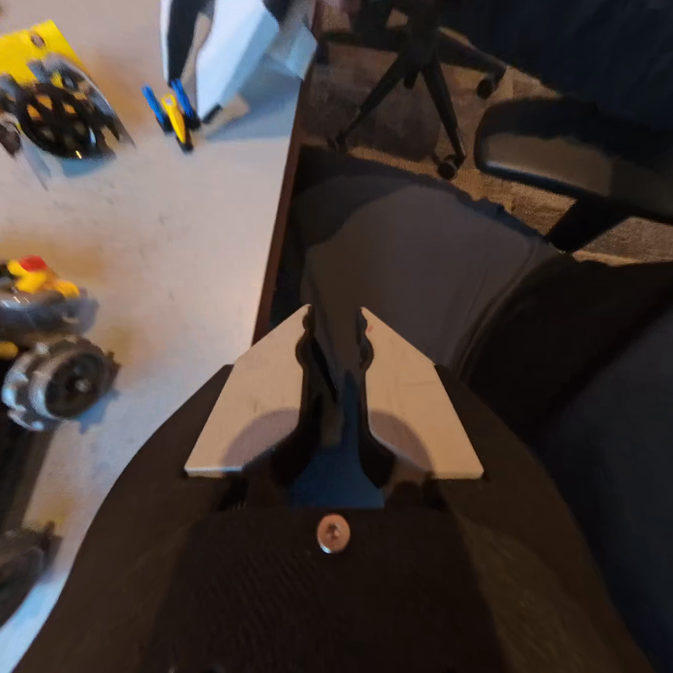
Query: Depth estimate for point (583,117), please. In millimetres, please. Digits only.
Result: 248
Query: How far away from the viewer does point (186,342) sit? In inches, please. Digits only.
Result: 5.9
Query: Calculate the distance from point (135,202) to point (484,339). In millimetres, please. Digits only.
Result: 273
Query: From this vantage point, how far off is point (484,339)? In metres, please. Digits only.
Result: 0.248
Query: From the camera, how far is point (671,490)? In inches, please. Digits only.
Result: 5.1
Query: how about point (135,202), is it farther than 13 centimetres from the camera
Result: yes
